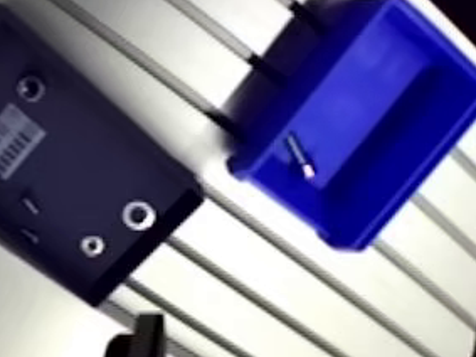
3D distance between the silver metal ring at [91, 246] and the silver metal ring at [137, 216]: 4.4cm
